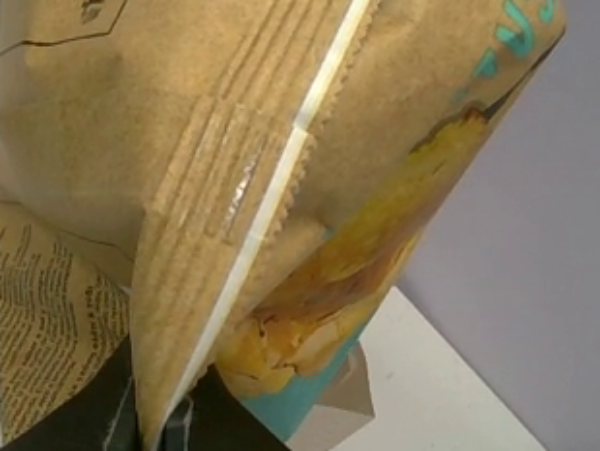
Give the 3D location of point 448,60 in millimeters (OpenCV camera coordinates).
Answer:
(20, -23, 110)

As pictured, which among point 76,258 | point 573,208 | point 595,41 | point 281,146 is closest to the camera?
point 281,146

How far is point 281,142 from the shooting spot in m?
0.095

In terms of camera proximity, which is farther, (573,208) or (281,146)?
(573,208)

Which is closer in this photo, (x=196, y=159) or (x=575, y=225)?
(x=196, y=159)

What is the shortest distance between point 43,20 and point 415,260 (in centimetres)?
56.3

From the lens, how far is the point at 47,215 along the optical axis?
5.00 inches

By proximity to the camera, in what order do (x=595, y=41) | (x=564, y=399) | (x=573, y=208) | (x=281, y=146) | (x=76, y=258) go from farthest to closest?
(x=564, y=399) > (x=573, y=208) > (x=595, y=41) > (x=76, y=258) > (x=281, y=146)

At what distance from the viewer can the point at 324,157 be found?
10.0 centimetres

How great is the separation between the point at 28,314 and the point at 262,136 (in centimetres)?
8.5

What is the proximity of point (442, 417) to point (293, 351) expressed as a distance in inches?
20.75

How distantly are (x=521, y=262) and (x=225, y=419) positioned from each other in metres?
0.529

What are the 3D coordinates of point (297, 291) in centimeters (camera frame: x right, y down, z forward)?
(-0.1, 1.1, 12.8)

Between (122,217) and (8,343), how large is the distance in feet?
0.255

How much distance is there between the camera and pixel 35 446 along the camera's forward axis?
0.083 metres

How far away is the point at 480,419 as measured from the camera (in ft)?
2.128

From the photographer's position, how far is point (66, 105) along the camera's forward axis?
0.378 ft

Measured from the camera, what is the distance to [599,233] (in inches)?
21.37

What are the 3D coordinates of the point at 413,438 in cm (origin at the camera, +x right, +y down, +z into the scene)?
(8.9, 17.1, 61.6)

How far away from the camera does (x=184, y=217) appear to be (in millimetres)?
93

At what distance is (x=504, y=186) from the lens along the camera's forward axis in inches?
22.64

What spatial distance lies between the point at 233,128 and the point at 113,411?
0.040 metres

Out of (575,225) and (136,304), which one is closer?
(136,304)
